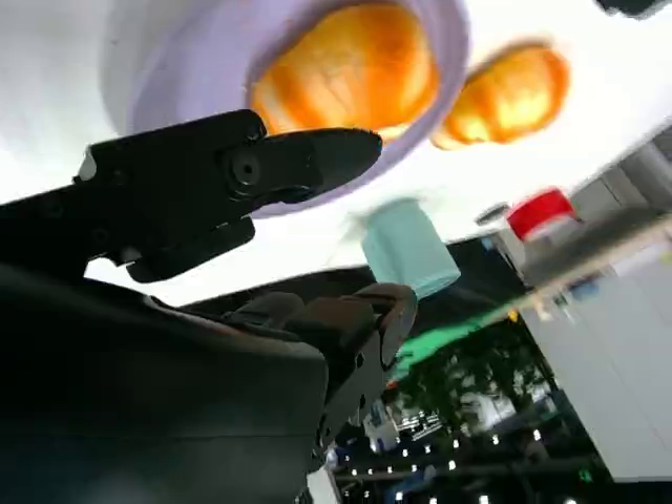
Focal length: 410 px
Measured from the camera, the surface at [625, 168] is 2068mm away.
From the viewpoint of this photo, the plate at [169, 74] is 200mm away.
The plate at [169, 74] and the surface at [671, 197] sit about 2393mm from each other.
